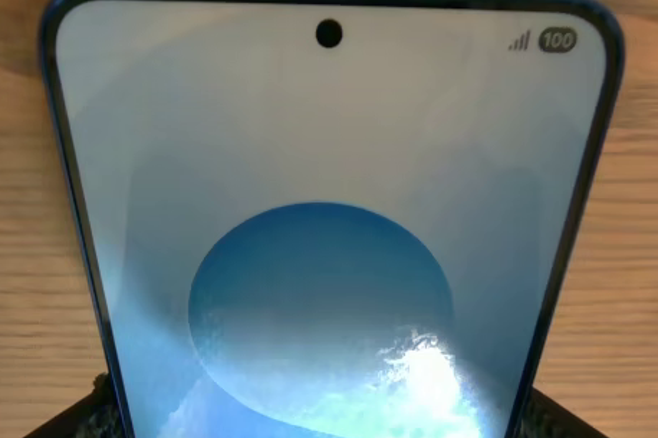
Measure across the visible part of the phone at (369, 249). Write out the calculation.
Real size: about 7.5 cm
Edge pixels: (84, 249), (569, 249)
Size in pixels = 569 - 84 = 485 px
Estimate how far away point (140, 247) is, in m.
0.072
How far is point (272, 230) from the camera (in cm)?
7.0
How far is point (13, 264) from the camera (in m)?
0.105
